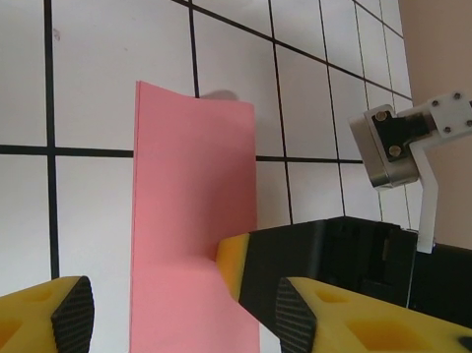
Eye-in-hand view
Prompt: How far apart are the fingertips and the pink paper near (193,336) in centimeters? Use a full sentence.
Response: The separation between the fingertips and the pink paper measures 14.4 centimeters.

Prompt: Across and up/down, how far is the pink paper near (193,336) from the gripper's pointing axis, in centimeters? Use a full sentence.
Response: The in-plane displacement from the gripper axis to the pink paper near (193,336) amounts to 0.6 centimeters to the right and 11.9 centimeters down.

